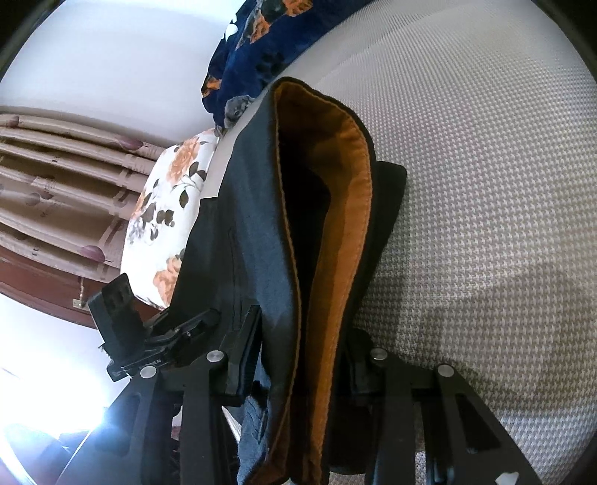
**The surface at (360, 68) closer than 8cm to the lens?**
No

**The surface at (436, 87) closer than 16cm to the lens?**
Yes

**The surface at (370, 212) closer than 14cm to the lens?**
Yes

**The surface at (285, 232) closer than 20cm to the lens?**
Yes

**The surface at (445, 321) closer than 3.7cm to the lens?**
No

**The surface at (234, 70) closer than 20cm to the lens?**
No

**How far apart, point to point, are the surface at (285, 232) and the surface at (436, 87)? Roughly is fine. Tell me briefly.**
They're about 13cm apart.

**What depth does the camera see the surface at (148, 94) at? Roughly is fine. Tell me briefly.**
The camera is 57cm from the surface at (148, 94).

